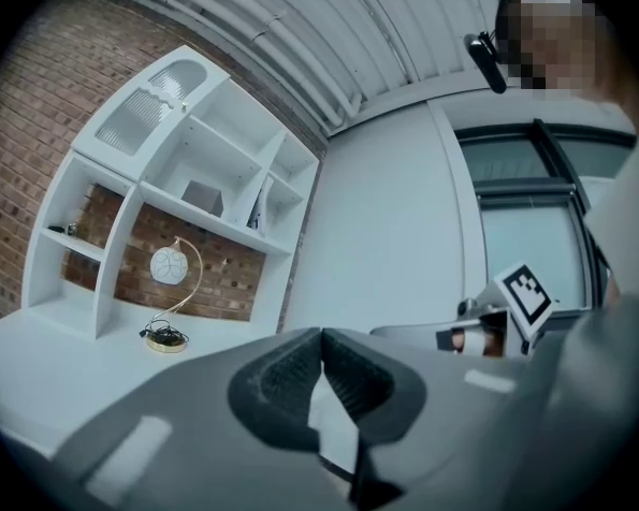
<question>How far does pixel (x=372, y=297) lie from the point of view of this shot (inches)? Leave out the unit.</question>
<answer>32.1</answer>
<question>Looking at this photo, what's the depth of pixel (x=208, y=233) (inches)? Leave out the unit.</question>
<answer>29.6</answer>
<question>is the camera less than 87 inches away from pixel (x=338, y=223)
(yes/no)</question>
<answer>Yes.</answer>
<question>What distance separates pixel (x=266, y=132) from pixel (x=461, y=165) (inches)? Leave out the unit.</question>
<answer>44.7</answer>
